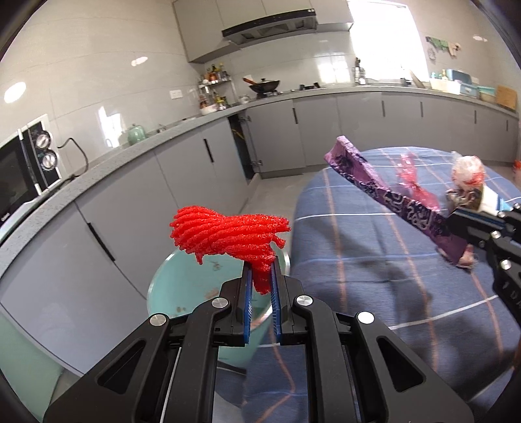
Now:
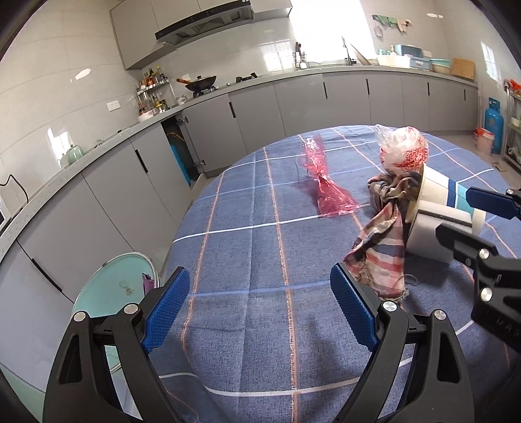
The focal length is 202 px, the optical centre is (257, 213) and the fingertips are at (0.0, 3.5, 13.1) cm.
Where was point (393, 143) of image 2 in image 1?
[464, 167]
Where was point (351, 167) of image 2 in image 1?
[426, 181]
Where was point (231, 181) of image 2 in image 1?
[335, 178]
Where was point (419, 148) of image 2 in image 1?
[480, 172]
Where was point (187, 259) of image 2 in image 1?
[320, 233]
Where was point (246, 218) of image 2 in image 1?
[361, 207]
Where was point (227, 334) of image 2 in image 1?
[377, 285]
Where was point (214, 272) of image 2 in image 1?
[350, 243]
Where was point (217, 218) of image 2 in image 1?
[336, 204]
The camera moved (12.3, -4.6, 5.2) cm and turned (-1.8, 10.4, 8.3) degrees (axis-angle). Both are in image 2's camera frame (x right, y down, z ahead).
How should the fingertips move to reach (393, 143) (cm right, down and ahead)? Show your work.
Same point in image 1: (464, 167)
Lens distortion: too large to triangulate
Depth ≈ 18.3 cm
Right of the camera ≈ 15.6 cm
Down from the camera ≈ -8.0 cm
From the fingertips = (right, down, depth) − fingertips = (15.6, -8.0, 18.3) − (0.0, 3.5, 13.1) = (15.6, -11.5, 5.2) cm
Between the fingers? no
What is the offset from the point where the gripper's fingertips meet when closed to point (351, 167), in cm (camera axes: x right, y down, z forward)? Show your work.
Same point in image 1: (426, 181)
Lens distortion: too large to triangulate
Depth ≈ 30.9 cm
Right of the camera ≈ 15.8 cm
Down from the camera ≈ -7.8 cm
From the fingertips = (right, down, depth) − fingertips = (15.8, -7.8, 30.9) − (0.0, 3.5, 13.1) = (15.8, -11.3, 17.8) cm
Between the fingers? no
